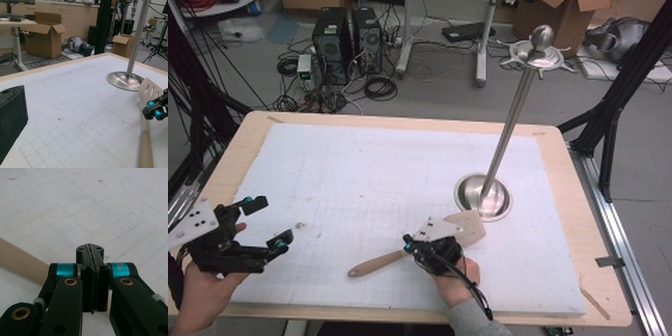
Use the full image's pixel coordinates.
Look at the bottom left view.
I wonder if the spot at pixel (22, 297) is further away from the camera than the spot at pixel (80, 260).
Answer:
yes
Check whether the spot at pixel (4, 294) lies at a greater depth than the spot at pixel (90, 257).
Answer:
yes
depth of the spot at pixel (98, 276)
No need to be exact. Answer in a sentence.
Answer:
From the viewpoint of this photo, the spot at pixel (98, 276) is 0.07 meters away.
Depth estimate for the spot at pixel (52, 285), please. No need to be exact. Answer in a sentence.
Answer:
The spot at pixel (52, 285) sits 0.07 meters from the camera.
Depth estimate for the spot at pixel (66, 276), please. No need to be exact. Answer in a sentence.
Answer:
Measured from the camera, the spot at pixel (66, 276) is 0.07 meters away.
